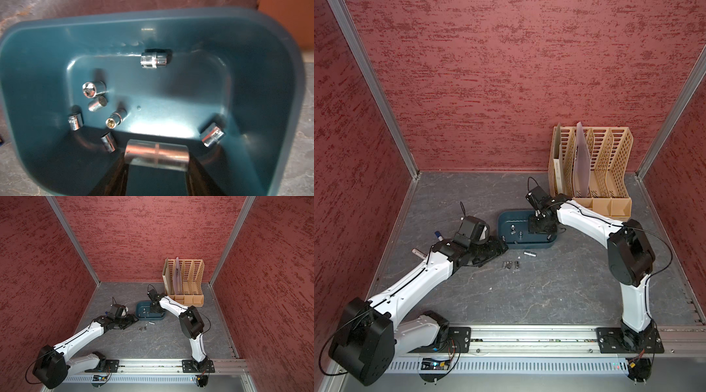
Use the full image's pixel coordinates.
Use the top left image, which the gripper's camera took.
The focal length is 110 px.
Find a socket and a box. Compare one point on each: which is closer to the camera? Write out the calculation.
Socket: pixel (156, 153), depth ~ 8.2 cm
Box: pixel (33, 59), depth ~ 12.0 cm
Depths: 8.2 < 12.0
Answer: socket
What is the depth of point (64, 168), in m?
0.14
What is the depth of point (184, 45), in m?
0.12
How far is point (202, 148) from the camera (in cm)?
14.6
